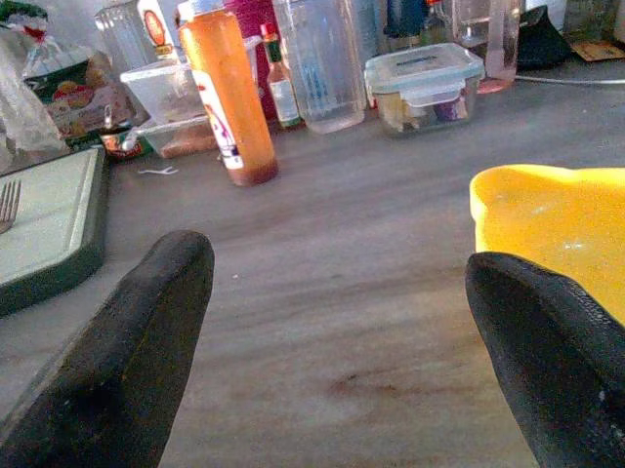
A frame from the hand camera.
In terms of distance to the camera, which is greater: the bowl at (556, 223) or the point at (209, 200)?
(A) the bowl at (556, 223)
(B) the point at (209, 200)
(B)
Estimate the distance from the camera to the point at (262, 360).
(A) 382 millimetres
(B) 203 millimetres
(B)
Which has the larger distance to the camera, the point at (316, 311) or the point at (188, 57)?
(A) the point at (316, 311)
(B) the point at (188, 57)
(B)
Compute the depth difference, the point at (289, 219) minus the point at (551, 358).
(A) 251 millimetres
(B) 132 millimetres
(A)
Determine whether the point at (582, 201) is located at a distance greater than 300 millimetres from the camera.
(A) Yes
(B) No
(B)
